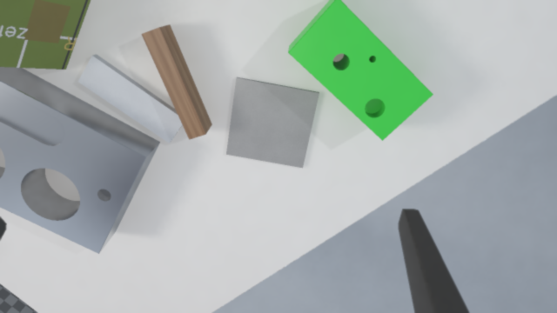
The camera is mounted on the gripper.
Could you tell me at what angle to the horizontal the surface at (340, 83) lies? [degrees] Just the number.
0
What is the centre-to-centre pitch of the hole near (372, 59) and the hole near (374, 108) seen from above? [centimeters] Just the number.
3
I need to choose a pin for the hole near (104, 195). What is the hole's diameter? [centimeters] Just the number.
1
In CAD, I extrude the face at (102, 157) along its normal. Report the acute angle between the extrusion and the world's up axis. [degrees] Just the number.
0
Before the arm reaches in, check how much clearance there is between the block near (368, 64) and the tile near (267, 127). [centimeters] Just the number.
1
